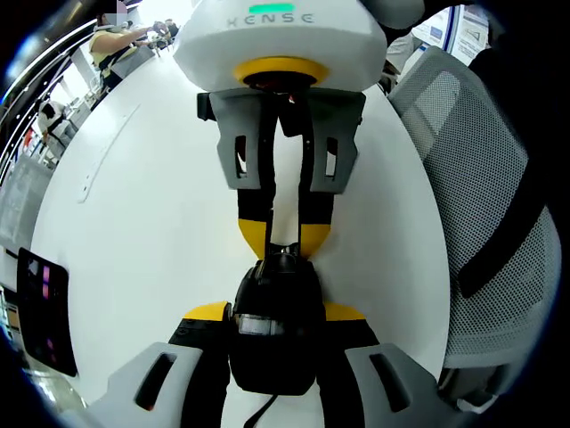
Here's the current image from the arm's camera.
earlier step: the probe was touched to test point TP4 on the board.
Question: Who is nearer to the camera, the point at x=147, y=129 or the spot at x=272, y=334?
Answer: The spot at x=272, y=334 is in front.

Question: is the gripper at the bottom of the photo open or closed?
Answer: closed on something

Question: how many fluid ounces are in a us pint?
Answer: 16 fluid ounces

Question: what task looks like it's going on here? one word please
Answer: handover

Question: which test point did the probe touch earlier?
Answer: it touched test point TP4.

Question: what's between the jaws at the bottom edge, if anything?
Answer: there's a dark, shiny black object between them.

